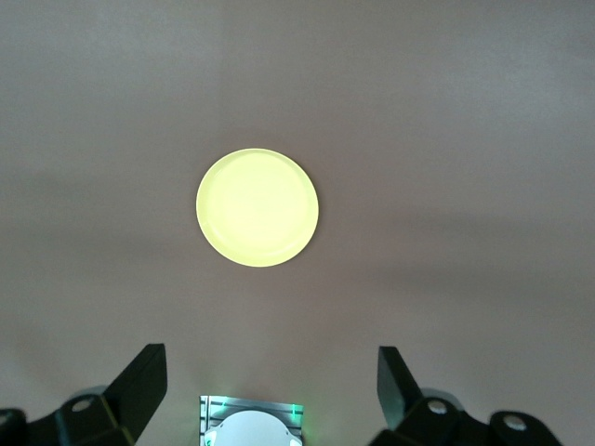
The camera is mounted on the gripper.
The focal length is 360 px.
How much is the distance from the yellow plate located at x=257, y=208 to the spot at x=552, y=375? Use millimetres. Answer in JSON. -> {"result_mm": 594}
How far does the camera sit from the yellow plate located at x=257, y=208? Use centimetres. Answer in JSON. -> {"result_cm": 55.9}
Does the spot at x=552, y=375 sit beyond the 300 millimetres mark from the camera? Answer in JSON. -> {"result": true}
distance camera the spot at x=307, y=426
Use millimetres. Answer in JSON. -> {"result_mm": 682}
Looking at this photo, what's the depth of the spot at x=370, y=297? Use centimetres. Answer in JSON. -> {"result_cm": 60.1}
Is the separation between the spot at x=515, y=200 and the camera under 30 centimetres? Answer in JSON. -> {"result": false}
